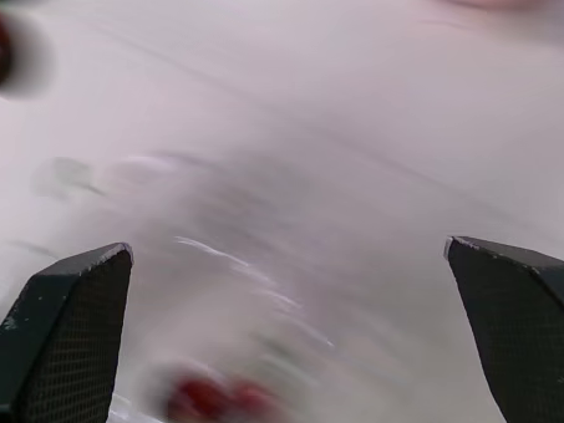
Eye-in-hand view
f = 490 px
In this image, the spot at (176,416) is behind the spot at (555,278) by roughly 17.2 cm.
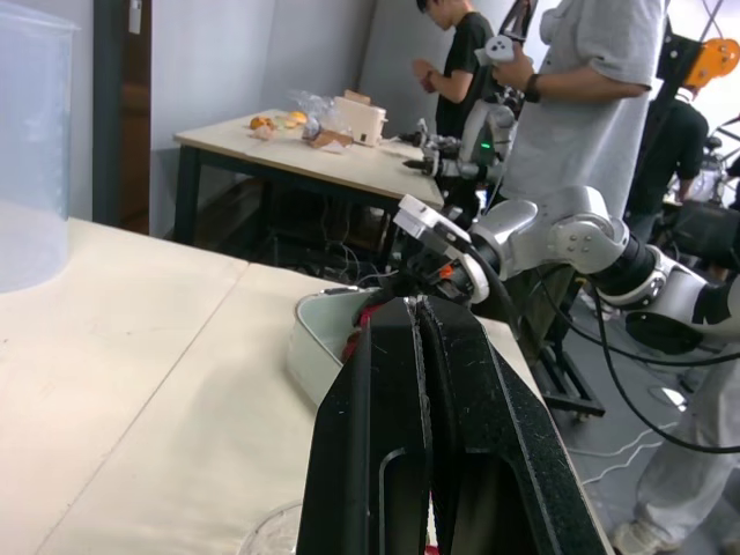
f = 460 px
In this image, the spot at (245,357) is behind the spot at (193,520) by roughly 16.5 cm.
